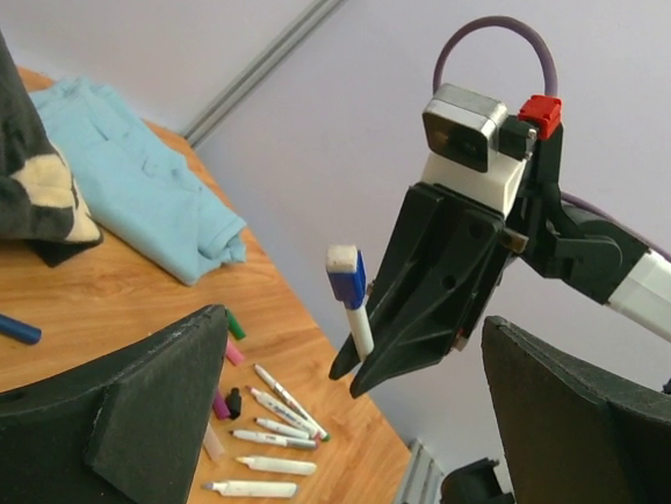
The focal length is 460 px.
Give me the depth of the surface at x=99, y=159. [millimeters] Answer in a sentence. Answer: The camera is separated from the surface at x=99, y=159 by 514 mm.
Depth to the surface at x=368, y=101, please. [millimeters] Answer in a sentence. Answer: The distance from the camera to the surface at x=368, y=101 is 832 mm.
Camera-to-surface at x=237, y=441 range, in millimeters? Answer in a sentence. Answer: The depth of the surface at x=237, y=441 is 425 mm.
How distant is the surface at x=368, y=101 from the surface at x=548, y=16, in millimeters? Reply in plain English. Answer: Straight-line distance, the surface at x=548, y=16 to the surface at x=368, y=101: 326 mm.
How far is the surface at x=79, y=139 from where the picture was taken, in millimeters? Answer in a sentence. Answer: The estimated depth of the surface at x=79, y=139 from the camera is 508 mm.
